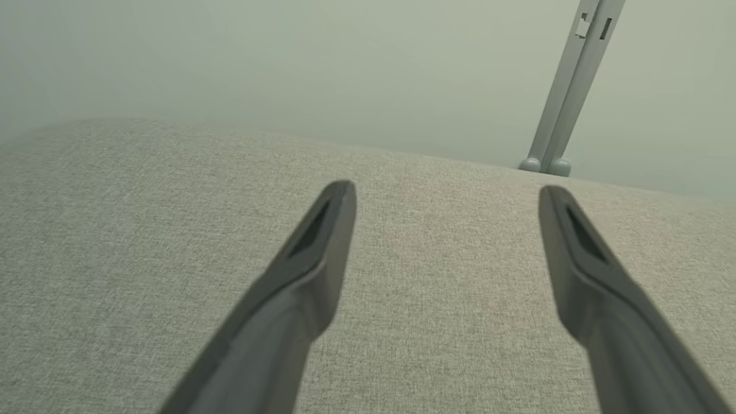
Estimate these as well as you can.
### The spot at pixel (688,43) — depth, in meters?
0.586

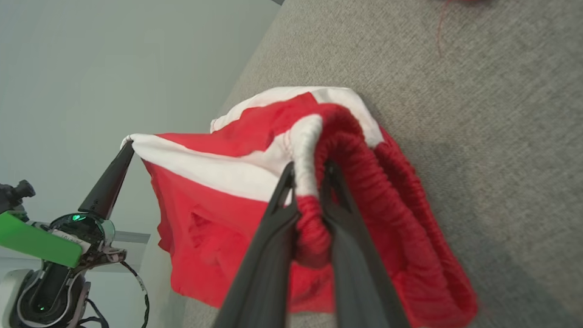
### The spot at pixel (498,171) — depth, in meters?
0.107

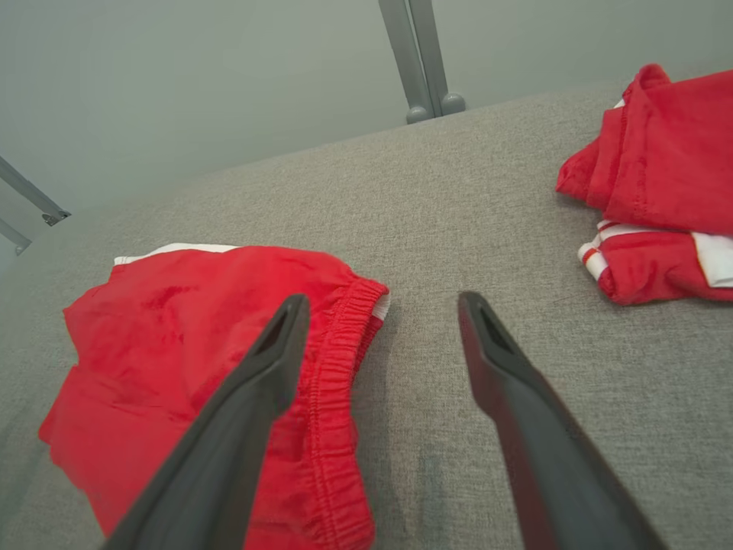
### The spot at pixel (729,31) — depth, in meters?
0.402

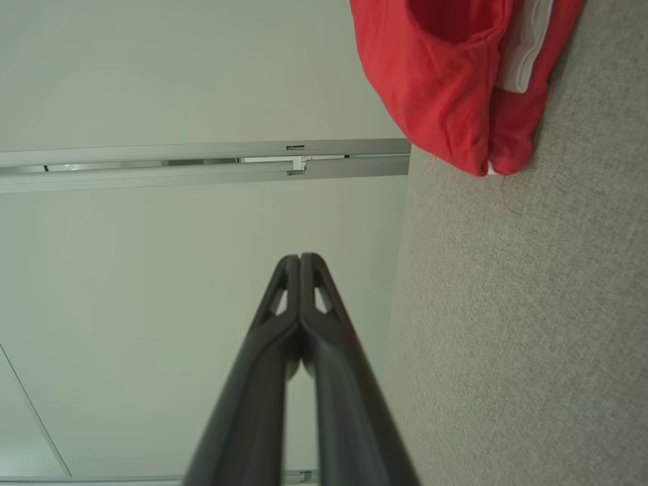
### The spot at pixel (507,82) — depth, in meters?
0.179

